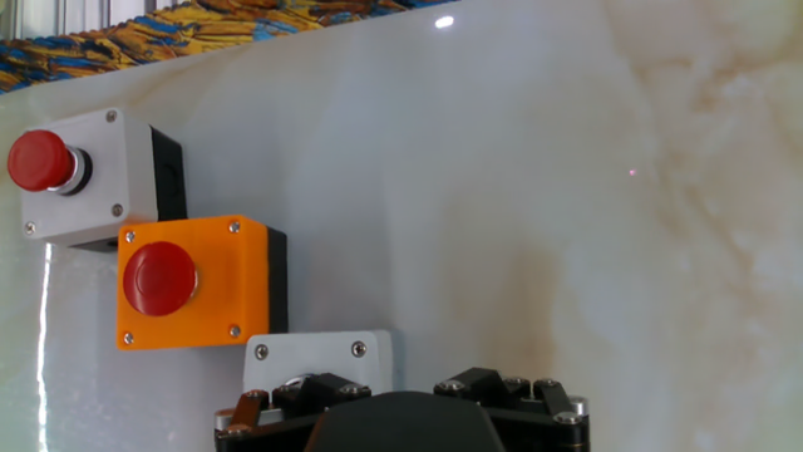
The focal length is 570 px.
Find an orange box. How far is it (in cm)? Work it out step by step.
Position in the image: (202, 268)
Opposite edges: (118, 286), (287, 277)
Span in pixels = sqrt((287 - 118)^2 + (286 - 277)^2) = 169 px
True span: about 10.1 cm
Depth = focal length * true span / span in pixels = 570 * 10.1 / 169 = 34.1 cm
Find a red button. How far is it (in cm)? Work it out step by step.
Position in the image: (159, 268)
Opposite edges: (159, 242), (159, 315)
Span in pixels = 315 - 242 = 73 px
True span: about 3.9 cm
Depth = focal length * true span / span in pixels = 570 * 3.9 / 73 = 30.5 cm
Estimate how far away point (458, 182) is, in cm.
37.0
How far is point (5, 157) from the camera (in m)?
0.44
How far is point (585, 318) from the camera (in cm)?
34.2
